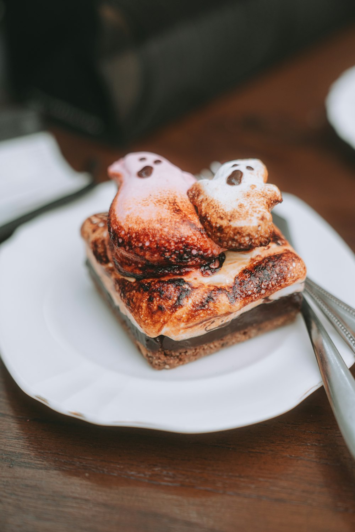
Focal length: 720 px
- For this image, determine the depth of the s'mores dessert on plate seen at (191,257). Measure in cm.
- ~28.9 centimetres
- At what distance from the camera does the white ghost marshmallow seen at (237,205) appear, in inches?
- ~11.0 inches
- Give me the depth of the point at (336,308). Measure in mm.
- ~306 millimetres
